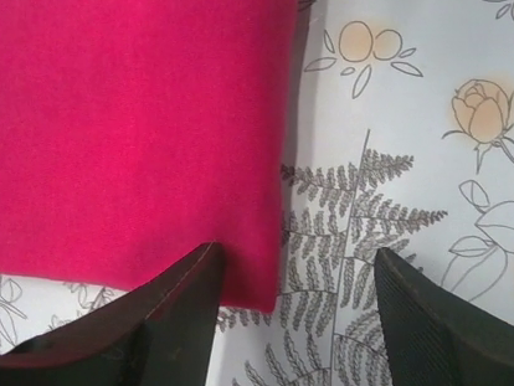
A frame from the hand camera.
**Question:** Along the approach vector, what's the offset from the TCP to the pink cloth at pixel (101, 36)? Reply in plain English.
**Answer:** Ignoring sideways offset, the pink cloth at pixel (101, 36) is ahead of the fingertips along the approach axis by 4.9 centimeters.

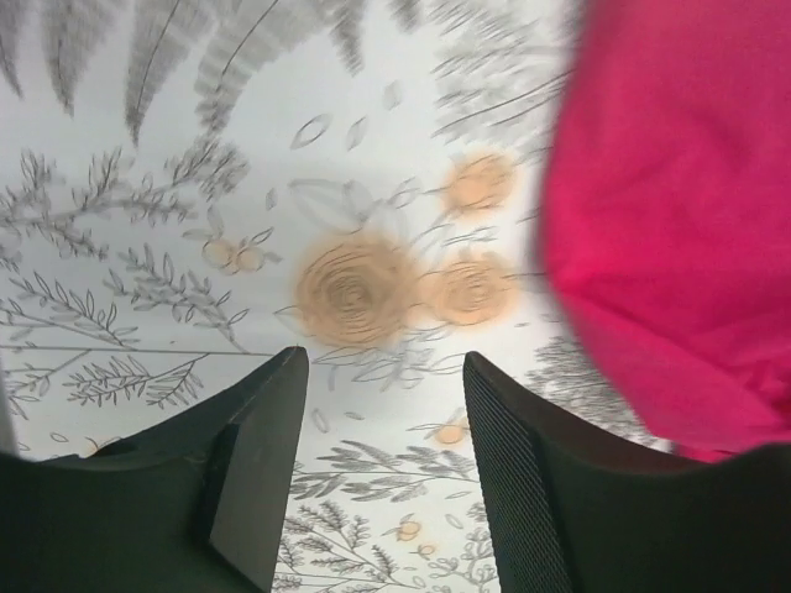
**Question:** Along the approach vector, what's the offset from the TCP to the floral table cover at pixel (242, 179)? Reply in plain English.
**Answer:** Ignoring sideways offset, the floral table cover at pixel (242, 179) is ahead of the fingertips along the approach axis by 4.1 centimeters.

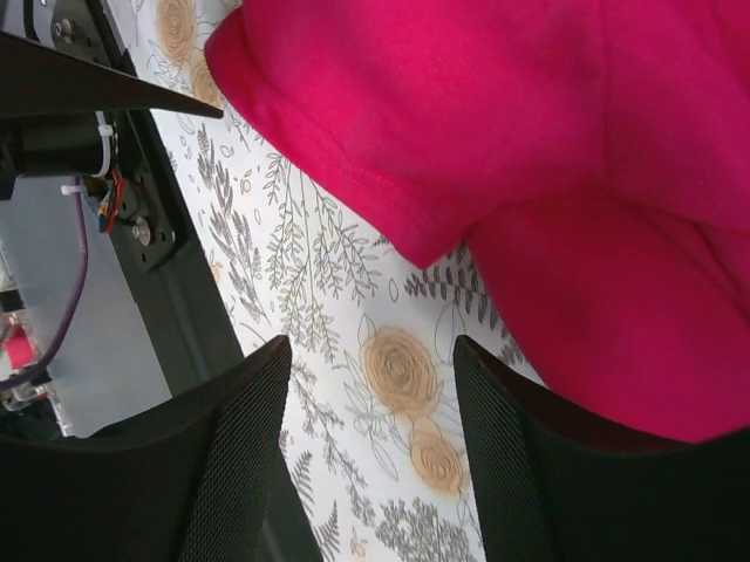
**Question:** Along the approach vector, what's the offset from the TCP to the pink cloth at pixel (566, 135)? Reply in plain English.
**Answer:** Ignoring sideways offset, the pink cloth at pixel (566, 135) is ahead of the fingertips along the approach axis by 1.8 centimeters.

